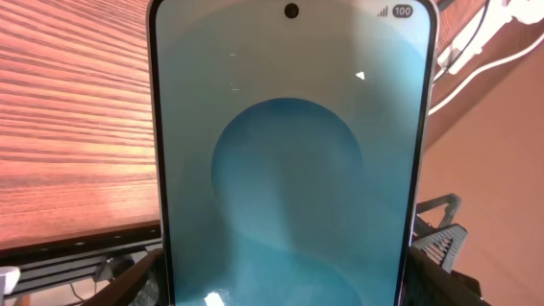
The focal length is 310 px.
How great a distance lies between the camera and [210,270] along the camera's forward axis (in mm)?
91

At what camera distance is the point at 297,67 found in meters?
0.078

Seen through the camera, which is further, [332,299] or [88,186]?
[88,186]

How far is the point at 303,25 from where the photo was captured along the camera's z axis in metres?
0.076

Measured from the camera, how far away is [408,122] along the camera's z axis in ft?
0.266

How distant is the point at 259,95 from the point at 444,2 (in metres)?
0.381

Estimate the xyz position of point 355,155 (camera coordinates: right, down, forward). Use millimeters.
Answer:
(23, 1, 84)

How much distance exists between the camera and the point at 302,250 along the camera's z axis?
0.089 metres

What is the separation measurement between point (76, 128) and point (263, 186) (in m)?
0.201

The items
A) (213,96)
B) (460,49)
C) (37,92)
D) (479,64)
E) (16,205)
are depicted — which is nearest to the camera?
(213,96)

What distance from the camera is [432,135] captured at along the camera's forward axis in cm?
77.9

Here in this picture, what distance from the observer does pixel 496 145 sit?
0.749 meters

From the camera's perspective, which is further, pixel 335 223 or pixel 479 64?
pixel 479 64

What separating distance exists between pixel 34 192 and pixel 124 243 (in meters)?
0.128

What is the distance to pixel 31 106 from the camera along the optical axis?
200 millimetres

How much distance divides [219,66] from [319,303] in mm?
74

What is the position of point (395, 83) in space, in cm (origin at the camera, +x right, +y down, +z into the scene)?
(3.2, -1.8, 7.9)

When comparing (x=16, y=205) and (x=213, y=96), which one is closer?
(x=213, y=96)

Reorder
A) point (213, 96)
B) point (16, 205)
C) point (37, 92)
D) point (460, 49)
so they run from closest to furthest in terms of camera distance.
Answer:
point (213, 96) < point (37, 92) < point (16, 205) < point (460, 49)

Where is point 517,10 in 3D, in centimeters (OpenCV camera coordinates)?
(31.8, -18.5, 38.7)

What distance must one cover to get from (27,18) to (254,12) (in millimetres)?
157

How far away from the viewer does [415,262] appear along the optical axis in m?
0.079

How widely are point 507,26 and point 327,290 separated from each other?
24.87 inches
